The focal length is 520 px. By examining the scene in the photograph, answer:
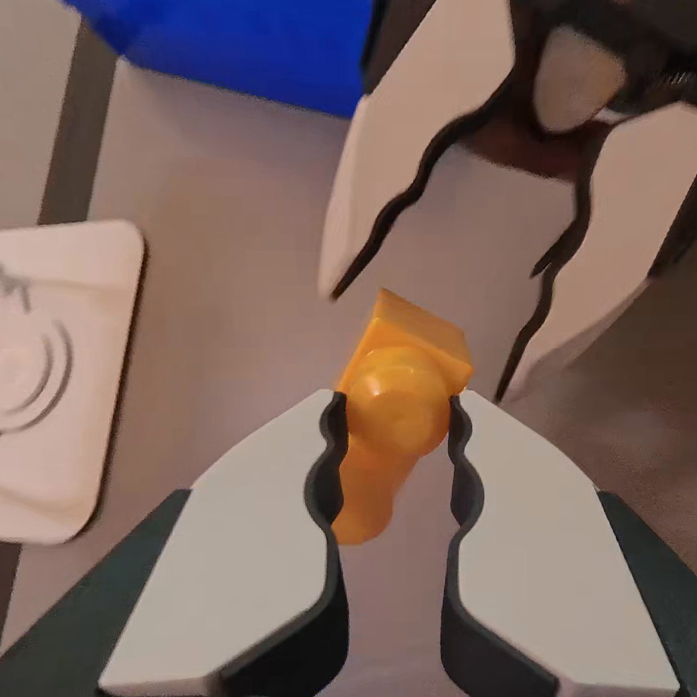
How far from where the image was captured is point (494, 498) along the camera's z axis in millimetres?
86

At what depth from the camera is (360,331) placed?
12.63 inches

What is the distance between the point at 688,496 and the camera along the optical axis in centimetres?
22.7

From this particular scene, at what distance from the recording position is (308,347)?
0.329 metres

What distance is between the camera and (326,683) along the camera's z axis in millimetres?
69

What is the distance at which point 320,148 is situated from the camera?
38.0 centimetres

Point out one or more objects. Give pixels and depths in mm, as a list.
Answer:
- orange block [400, 408]: 123 mm
- grey table [210, 193]: 399 mm

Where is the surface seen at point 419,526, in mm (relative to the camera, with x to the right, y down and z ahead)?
(41, 98, 265)

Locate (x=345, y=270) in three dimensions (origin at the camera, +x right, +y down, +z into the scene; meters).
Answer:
(0.001, -0.022, 0.165)

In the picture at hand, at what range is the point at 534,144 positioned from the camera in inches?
7.71

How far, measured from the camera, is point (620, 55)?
0.500 feet
